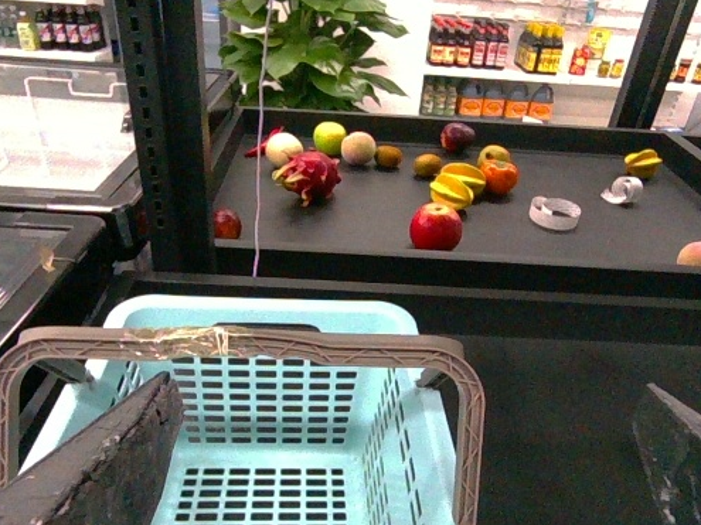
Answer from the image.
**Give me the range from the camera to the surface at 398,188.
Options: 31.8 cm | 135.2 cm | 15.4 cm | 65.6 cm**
135.2 cm

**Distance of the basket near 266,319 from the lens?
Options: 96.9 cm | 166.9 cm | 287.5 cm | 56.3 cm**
56.3 cm

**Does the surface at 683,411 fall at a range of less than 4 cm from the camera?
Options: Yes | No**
No

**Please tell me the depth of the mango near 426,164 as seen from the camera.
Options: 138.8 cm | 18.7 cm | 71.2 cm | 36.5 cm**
138.8 cm

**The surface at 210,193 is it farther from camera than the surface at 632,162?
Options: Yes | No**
No

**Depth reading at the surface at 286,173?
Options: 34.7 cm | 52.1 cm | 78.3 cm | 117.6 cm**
117.6 cm

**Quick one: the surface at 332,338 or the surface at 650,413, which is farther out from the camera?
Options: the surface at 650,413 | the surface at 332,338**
the surface at 332,338

